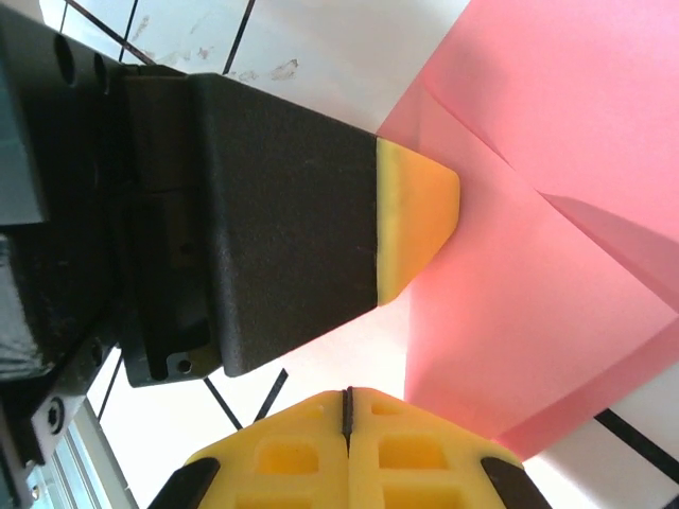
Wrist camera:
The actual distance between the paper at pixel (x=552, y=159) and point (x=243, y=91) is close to 3 inches.
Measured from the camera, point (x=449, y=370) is 5 inches away.
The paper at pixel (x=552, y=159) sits 4 inches from the camera.
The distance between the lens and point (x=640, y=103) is 4 inches.
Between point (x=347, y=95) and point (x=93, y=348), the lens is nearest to point (x=93, y=348).
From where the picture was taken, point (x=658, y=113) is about 3 inches away.
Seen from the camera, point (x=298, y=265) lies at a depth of 3 inches.
